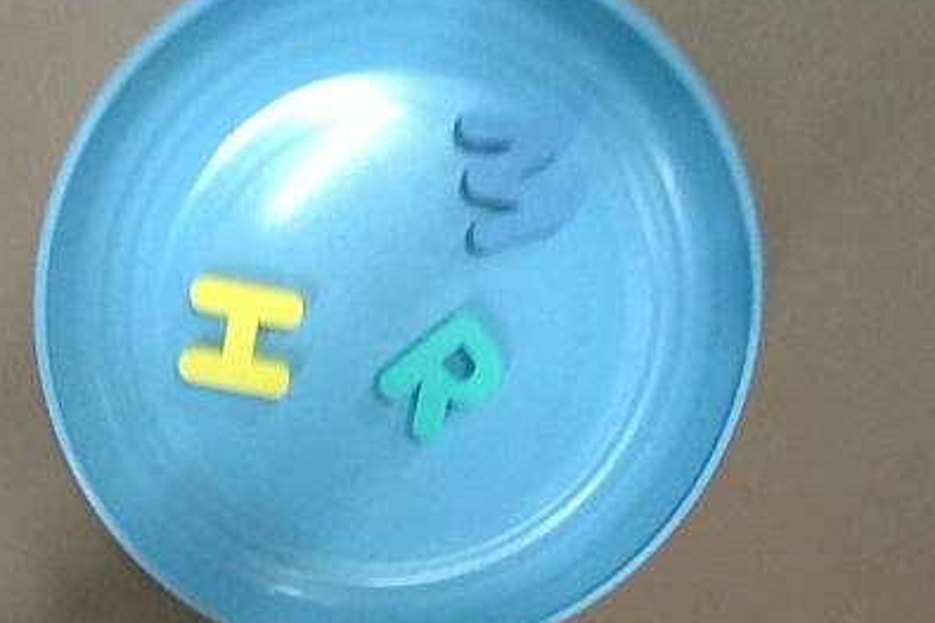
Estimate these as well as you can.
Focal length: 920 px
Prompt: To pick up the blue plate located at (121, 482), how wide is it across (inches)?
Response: 7.7

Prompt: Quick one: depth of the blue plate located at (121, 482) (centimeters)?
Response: 25.8

